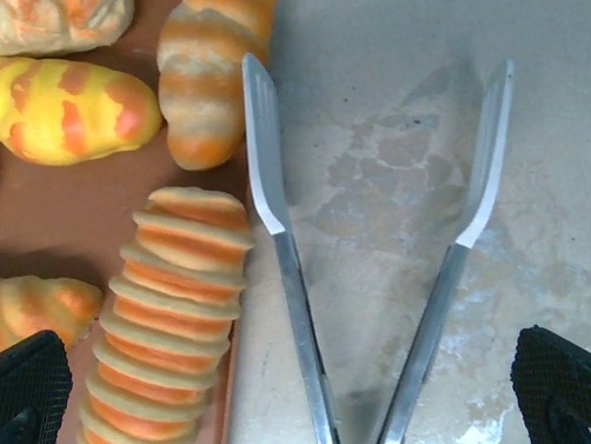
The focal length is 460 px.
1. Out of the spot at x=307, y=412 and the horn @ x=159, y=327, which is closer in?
horn @ x=159, y=327
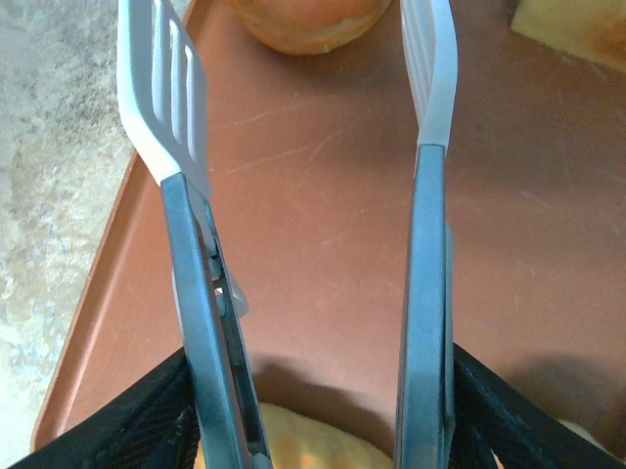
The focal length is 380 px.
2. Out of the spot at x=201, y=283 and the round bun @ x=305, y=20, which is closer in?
spot at x=201, y=283
